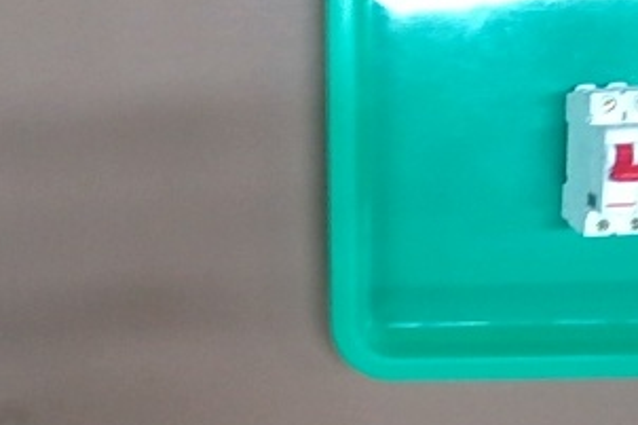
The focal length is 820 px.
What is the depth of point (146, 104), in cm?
47.3
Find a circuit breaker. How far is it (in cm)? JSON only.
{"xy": [620, 144], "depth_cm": 40.7}
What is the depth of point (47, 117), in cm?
47.6
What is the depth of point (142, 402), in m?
0.53
